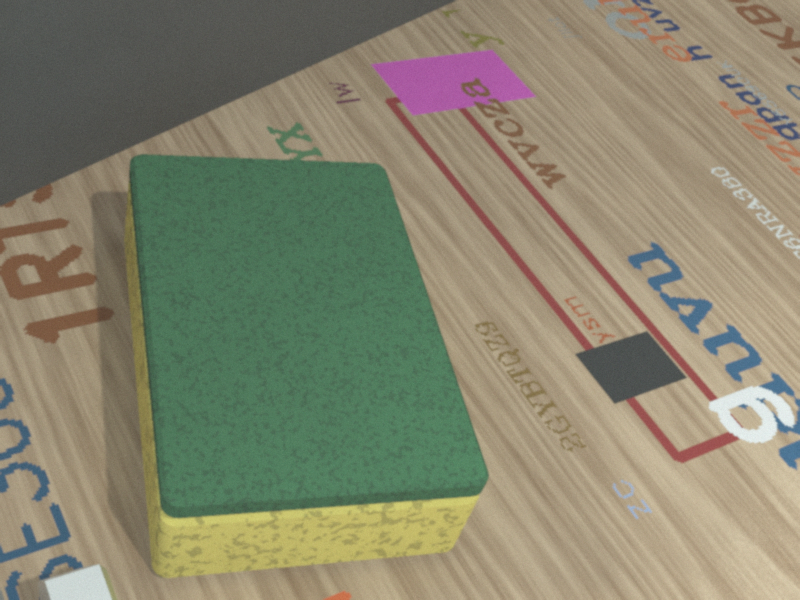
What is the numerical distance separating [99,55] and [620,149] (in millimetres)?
187

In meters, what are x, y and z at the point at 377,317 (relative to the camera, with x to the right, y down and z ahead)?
(-0.005, 0.004, 0.245)

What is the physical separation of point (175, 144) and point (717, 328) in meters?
0.175

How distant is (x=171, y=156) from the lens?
268 mm

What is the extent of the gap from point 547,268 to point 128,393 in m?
0.134

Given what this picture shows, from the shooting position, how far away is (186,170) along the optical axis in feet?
0.870

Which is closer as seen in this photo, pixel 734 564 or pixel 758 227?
pixel 734 564

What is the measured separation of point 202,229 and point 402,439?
0.241ft

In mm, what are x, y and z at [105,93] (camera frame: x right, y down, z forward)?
(-82, -57, 289)

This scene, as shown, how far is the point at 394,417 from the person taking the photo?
22.6 cm

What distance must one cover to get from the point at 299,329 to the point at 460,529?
0.189 ft

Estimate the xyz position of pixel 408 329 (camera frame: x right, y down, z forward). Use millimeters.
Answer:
(2, 7, 245)

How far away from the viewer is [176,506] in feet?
0.653

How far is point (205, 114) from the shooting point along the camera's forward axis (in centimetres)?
33.2

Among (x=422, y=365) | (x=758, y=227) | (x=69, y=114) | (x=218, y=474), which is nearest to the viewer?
(x=218, y=474)

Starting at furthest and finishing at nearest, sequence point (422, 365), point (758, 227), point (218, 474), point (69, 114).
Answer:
point (758, 227)
point (69, 114)
point (422, 365)
point (218, 474)

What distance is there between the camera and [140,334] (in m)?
0.239

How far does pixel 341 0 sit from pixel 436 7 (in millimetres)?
68

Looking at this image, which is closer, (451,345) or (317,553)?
(317,553)

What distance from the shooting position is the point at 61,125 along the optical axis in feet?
0.928

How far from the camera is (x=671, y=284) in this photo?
0.329m

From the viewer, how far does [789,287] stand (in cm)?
34.2
